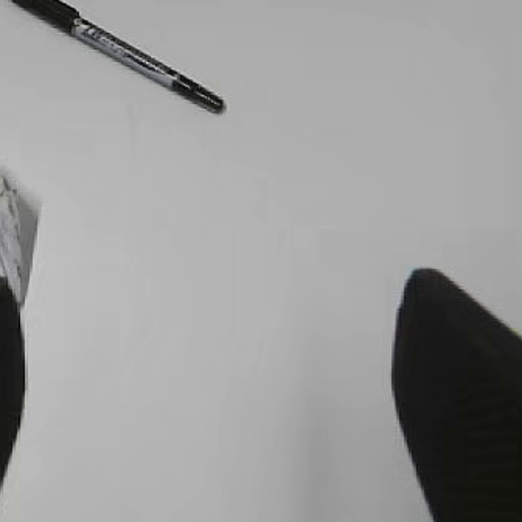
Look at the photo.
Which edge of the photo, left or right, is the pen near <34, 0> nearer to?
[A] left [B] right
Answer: [A] left
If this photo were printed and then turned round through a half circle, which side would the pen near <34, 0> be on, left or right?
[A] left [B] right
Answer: [B] right
